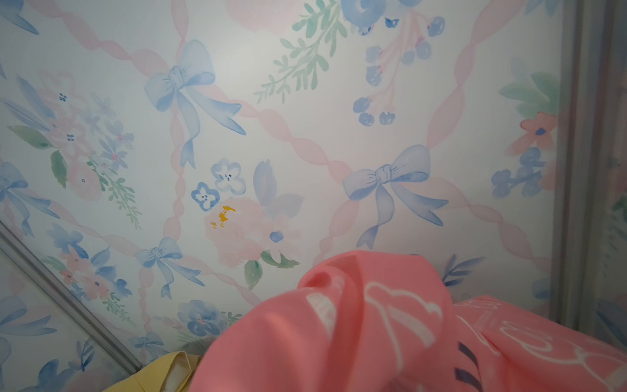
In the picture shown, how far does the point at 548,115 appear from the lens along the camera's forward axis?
0.996 ft

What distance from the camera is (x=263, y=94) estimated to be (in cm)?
35.7

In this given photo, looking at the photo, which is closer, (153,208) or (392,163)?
(392,163)

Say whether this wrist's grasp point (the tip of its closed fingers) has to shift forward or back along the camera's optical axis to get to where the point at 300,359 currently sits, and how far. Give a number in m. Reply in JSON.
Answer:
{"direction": "back", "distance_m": 0.020}

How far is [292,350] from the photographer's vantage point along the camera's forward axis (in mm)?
69

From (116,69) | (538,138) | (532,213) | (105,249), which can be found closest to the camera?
(538,138)

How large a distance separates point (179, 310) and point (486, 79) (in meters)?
0.816

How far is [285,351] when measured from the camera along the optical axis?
0.068 m

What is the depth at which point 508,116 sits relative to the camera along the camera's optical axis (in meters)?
0.312

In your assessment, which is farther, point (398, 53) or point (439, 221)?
point (439, 221)

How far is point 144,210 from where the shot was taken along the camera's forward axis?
1.633 feet

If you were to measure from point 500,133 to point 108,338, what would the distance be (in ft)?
3.748

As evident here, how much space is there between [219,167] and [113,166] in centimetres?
24.2

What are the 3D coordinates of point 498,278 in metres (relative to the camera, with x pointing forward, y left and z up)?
(0.418, -0.383, -0.148)

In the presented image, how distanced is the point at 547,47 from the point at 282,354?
438mm

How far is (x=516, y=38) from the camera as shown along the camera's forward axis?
0.276 meters

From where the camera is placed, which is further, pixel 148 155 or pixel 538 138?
pixel 148 155

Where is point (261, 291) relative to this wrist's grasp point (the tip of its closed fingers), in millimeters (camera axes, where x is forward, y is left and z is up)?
(447, 89, -171)

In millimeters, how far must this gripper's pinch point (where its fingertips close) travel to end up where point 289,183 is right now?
327

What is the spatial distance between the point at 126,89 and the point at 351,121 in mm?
400

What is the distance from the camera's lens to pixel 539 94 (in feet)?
0.971

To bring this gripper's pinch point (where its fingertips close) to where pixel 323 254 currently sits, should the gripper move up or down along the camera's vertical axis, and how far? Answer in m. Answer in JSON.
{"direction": "down", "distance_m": 0.069}

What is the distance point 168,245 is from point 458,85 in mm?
636

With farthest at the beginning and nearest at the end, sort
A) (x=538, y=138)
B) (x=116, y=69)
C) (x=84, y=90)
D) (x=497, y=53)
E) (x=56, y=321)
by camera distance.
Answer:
1. (x=56, y=321)
2. (x=84, y=90)
3. (x=116, y=69)
4. (x=538, y=138)
5. (x=497, y=53)

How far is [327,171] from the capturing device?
39.0 centimetres

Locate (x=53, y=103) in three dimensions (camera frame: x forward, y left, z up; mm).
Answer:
(431, 483, 171)

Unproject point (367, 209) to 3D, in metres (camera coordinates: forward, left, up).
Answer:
(0.408, -0.128, -0.025)
